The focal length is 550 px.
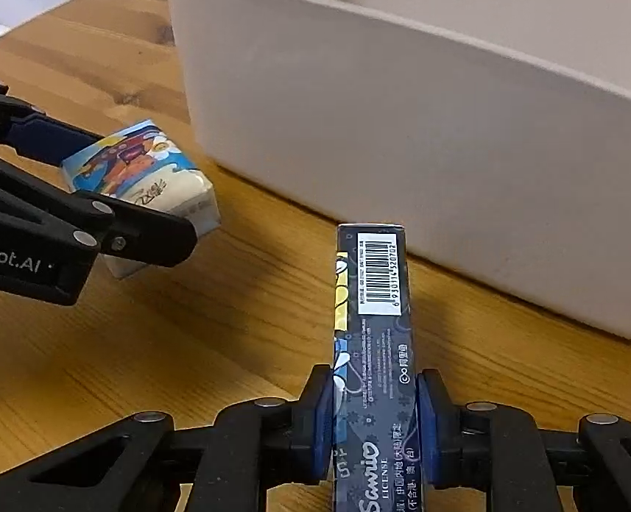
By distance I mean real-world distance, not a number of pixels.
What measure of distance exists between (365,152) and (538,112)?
7.5 cm

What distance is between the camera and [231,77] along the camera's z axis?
23.3 centimetres

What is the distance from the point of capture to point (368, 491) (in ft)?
0.373

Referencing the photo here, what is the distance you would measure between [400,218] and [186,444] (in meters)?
0.160

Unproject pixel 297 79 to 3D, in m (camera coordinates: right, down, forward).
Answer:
(-0.008, -0.070, 0.210)

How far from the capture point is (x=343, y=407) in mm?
127

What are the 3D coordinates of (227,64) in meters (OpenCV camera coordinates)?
(-0.040, -0.083, 0.229)

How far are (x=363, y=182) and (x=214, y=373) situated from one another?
0.100 meters

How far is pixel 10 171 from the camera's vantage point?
5.35 inches

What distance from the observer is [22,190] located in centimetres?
13.6

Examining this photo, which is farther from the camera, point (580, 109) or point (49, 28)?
point (49, 28)

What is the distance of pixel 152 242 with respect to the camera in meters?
0.177

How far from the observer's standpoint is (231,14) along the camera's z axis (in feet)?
0.676

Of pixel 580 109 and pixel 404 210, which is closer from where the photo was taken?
pixel 580 109

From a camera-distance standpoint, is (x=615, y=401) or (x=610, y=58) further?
(x=610, y=58)

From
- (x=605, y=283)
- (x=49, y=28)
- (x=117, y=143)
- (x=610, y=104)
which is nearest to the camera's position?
(x=610, y=104)

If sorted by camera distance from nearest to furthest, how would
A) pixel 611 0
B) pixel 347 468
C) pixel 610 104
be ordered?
pixel 347 468 < pixel 610 104 < pixel 611 0

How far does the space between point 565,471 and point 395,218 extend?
15.9 cm

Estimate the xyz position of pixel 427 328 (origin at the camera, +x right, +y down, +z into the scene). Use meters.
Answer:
(0.047, 0.031, 0.229)

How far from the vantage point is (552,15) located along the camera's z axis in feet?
1.016

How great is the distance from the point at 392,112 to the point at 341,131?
28 millimetres

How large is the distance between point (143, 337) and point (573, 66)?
0.307m

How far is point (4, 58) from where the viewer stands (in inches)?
16.88
